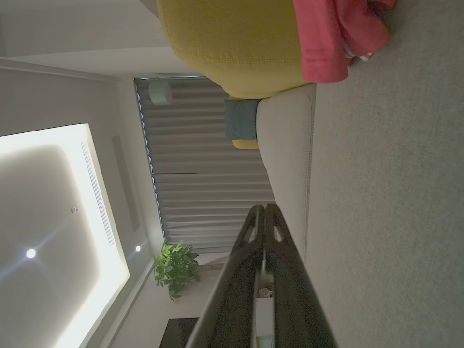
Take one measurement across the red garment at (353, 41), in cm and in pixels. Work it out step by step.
Physical size ≈ 7.1 cm
Edges: (299, 41), (387, 41)
Size in the image = 387 - 299 = 88 px
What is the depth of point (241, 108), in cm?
271.2
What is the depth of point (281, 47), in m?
0.482
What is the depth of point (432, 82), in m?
0.139
